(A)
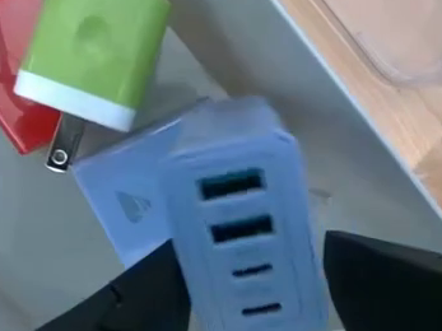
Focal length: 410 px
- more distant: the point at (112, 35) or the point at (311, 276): The point at (112, 35)
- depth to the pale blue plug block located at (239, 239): 81 millimetres
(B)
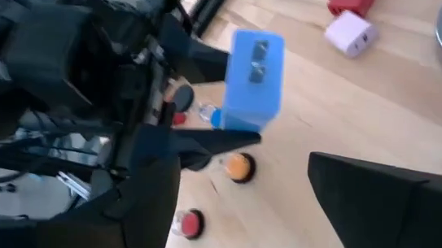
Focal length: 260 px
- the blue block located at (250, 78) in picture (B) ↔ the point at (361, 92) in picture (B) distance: 235 millimetres
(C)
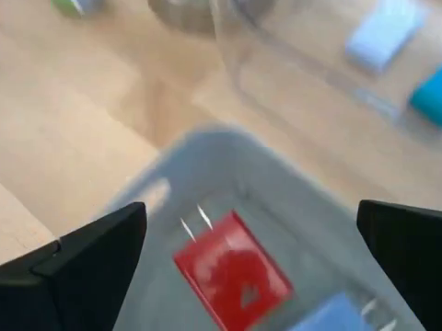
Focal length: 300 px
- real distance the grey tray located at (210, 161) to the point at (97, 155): 107 millimetres
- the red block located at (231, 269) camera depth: 164 millimetres
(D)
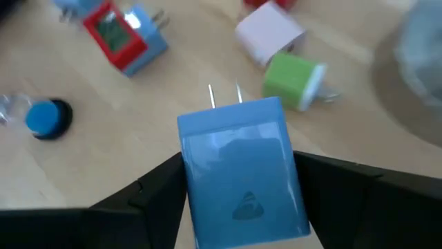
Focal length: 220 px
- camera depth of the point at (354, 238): 64 millimetres
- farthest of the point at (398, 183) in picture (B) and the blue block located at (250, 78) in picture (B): The blue block located at (250, 78) in picture (B)
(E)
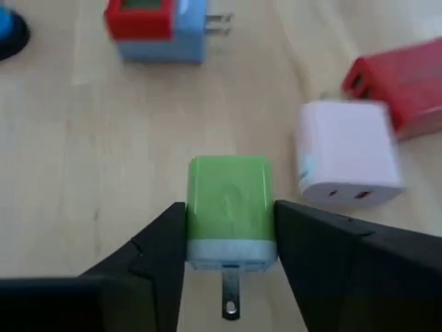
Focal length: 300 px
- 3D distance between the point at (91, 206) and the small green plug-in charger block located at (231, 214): 83 millimetres
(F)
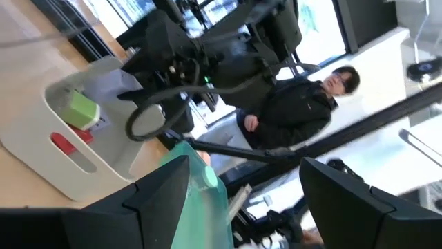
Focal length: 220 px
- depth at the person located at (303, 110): 1356 millimetres
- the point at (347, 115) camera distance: 2909 millimetres
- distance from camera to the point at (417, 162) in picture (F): 2609 millimetres
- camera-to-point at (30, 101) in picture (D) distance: 212 millimetres
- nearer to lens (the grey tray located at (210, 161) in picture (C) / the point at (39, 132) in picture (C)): The grey tray located at (210, 161) in picture (C)
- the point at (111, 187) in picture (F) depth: 259 millimetres
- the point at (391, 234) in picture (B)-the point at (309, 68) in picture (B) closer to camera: The point at (391, 234) in picture (B)
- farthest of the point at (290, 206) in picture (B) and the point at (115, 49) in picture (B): The point at (290, 206) in picture (B)
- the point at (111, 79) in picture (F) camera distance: 321 millimetres
